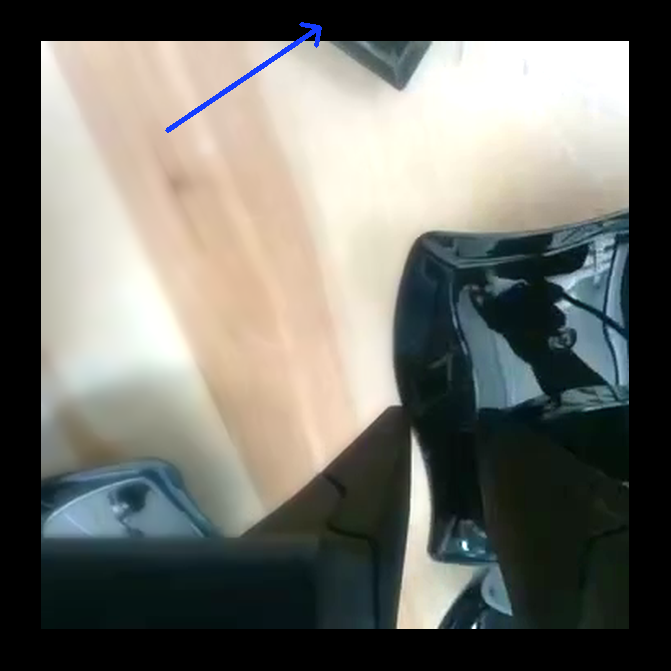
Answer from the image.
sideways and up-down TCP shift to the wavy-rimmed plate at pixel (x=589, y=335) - Right 1.1 in, up 0.7 in.
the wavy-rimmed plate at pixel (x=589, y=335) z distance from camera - 4.2 in.
